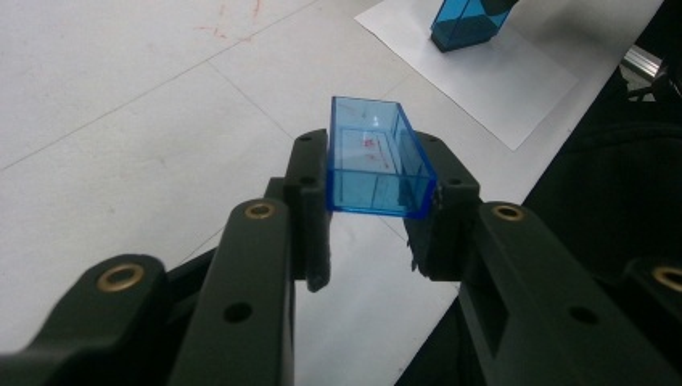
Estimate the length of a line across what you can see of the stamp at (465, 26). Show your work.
Real size ~ 5.3 cm
Opposite edges: (431, 26), (501, 26)
Size in the image = 501 - 431 = 70 px
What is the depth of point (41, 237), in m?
0.155
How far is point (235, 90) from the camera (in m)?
0.209
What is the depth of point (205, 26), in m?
0.228
